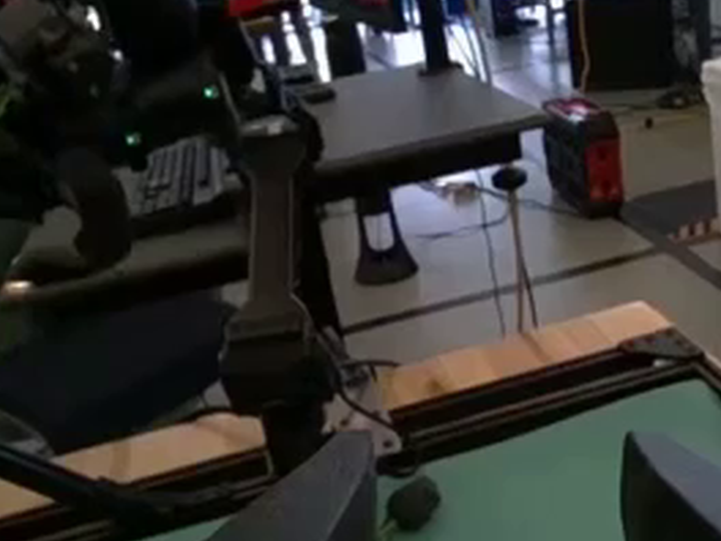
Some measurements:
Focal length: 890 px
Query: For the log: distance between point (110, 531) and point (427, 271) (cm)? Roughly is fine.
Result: About 263 cm.
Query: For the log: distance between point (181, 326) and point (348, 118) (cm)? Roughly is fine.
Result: About 58 cm.
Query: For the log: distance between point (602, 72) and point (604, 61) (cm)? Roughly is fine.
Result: About 7 cm.
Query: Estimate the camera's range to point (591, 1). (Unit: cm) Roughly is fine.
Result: About 492 cm.
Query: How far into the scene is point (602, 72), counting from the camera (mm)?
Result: About 5103 mm.
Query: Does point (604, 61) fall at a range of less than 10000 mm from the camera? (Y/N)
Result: Y.
